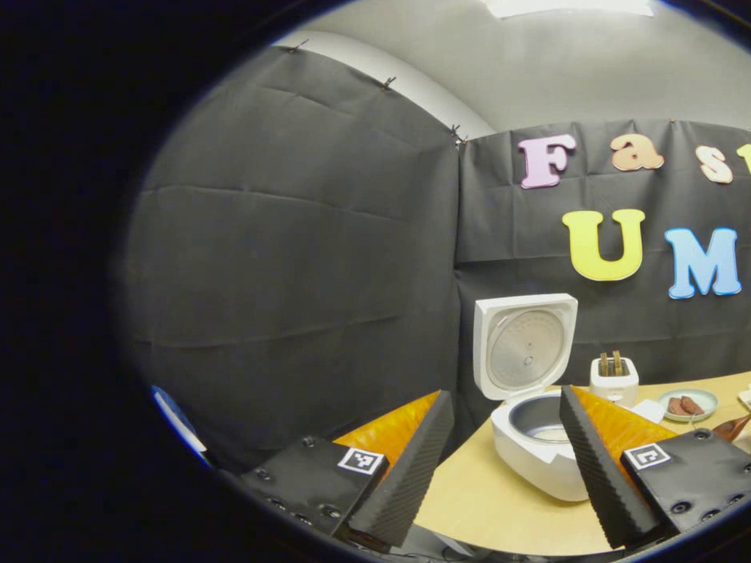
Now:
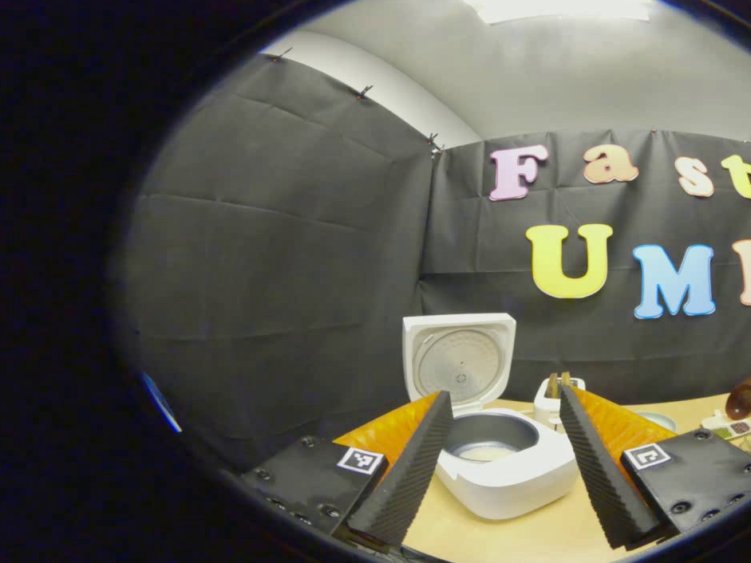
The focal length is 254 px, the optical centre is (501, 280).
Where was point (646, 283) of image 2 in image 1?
[678, 264]
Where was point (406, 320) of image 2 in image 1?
[480, 303]
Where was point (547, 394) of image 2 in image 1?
[601, 373]
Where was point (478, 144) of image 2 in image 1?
[503, 134]
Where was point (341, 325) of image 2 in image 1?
[382, 317]
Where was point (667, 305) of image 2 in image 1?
[698, 285]
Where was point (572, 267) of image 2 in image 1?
[609, 251]
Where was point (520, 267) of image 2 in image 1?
[558, 252]
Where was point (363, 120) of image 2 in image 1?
[389, 110]
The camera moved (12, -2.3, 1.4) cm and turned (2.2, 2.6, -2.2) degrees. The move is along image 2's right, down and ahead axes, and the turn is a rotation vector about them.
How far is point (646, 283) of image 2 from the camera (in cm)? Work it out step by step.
Same point in image 1: (678, 264)
Lens distortion: too large to triangulate
Depth: about 87.2 cm
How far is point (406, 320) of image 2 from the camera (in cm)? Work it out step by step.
Same point in image 1: (480, 303)
Lens distortion: too large to triangulate
Depth: about 45.6 cm
